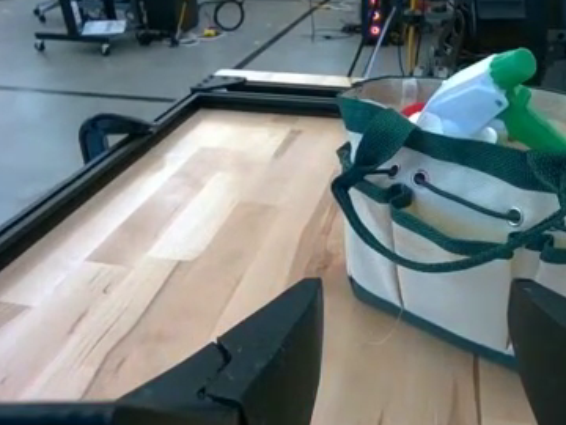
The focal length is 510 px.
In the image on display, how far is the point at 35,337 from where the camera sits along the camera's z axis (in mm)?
362

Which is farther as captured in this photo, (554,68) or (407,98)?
(554,68)

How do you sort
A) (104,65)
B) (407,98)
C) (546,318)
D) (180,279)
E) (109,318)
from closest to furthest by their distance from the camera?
1. (546,318)
2. (407,98)
3. (109,318)
4. (180,279)
5. (104,65)

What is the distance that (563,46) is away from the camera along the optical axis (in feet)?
1.328

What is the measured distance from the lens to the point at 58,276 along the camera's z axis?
0.417 m

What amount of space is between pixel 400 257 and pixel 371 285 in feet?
0.180

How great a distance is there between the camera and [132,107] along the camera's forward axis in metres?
3.148

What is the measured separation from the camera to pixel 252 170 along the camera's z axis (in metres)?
0.551

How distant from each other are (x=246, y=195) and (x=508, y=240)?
30.7 centimetres

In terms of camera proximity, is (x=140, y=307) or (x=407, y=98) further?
(x=140, y=307)

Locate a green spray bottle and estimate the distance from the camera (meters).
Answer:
[494,93], 0.247 meters

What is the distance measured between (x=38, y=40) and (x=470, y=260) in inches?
181.19

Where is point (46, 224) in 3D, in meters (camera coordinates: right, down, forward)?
(-0.198, 0.010, 0.474)

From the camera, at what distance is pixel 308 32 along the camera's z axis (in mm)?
4459

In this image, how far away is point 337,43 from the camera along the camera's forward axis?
4.149 metres

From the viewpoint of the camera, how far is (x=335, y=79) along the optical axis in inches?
30.89

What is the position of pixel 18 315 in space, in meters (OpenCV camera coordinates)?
(-0.178, 0.071, 0.384)
